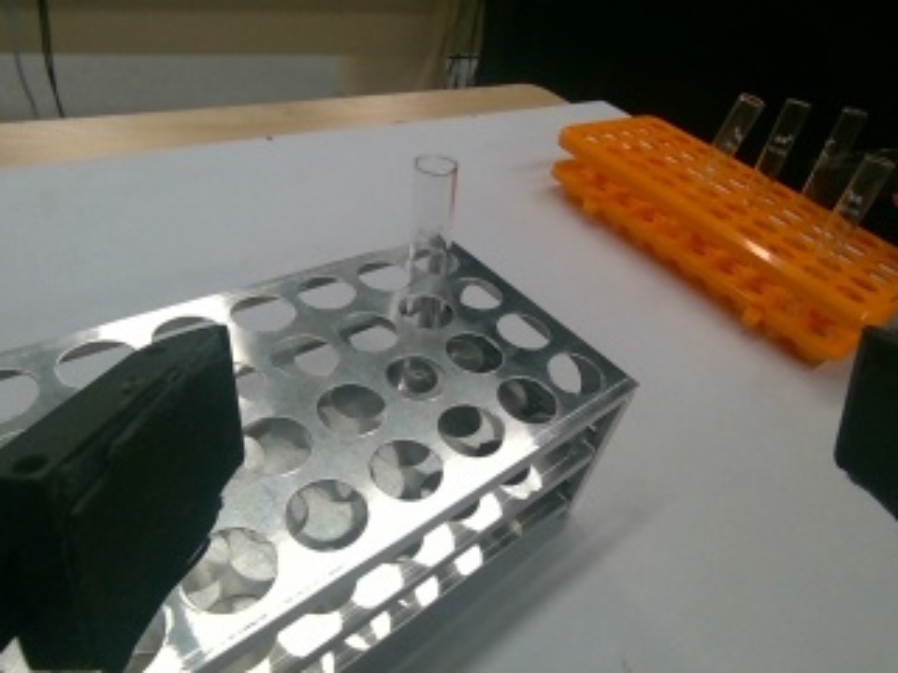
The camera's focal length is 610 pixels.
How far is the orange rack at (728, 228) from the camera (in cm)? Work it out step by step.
Physical span ≈ 23.3 cm
Edge pixels: (562, 144), (884, 322)
Apparent span = sqrt((884 - 562)^2 + (322 - 144)^2) = 368 px
Depth = focal length * physical span / apparent span = 610 * 23.3 / 368 = 38.6 cm
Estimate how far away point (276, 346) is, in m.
0.177
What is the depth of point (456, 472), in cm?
15.7
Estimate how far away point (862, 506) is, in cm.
28.6
